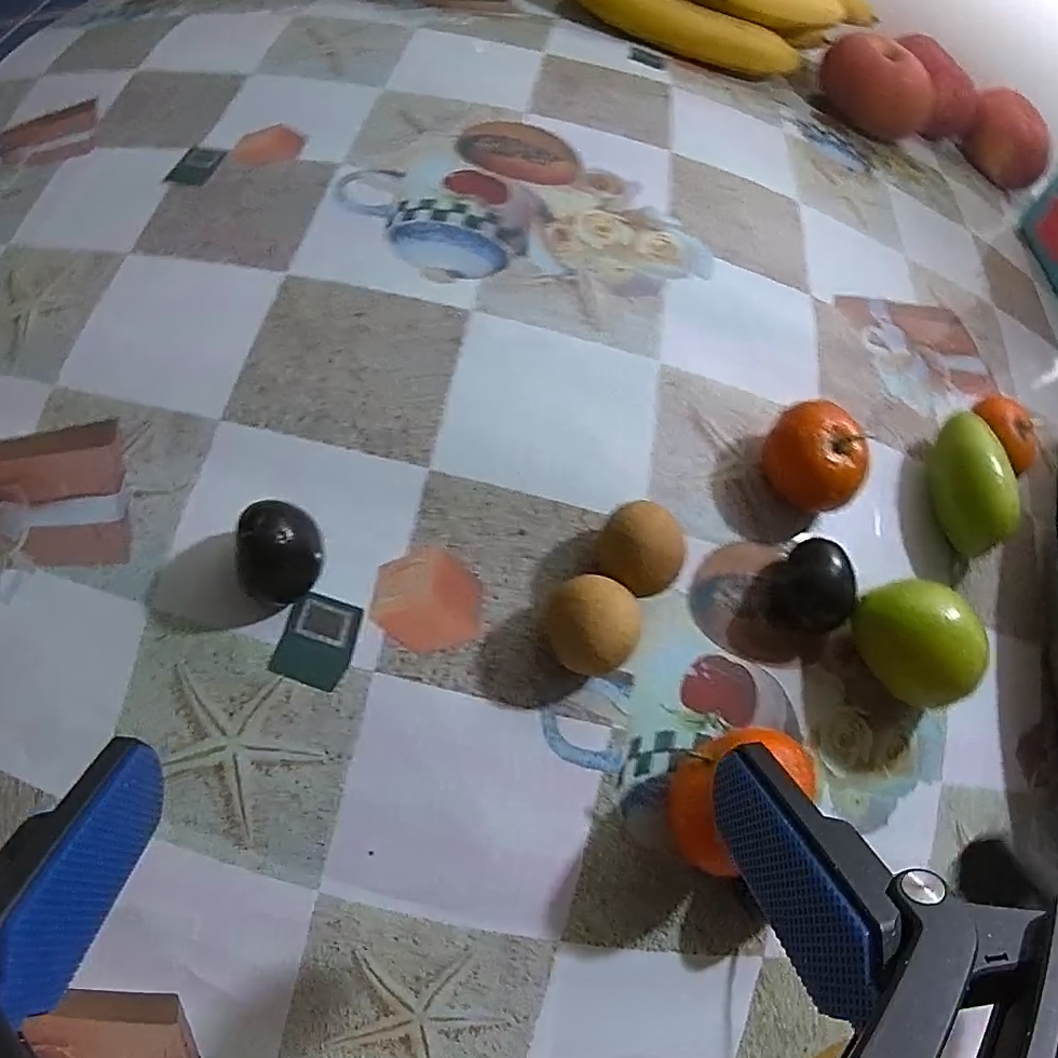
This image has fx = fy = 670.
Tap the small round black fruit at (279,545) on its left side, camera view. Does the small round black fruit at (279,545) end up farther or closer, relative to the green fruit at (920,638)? Closer
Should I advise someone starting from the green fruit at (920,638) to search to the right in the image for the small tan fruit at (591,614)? No
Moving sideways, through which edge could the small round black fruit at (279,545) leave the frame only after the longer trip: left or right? Right
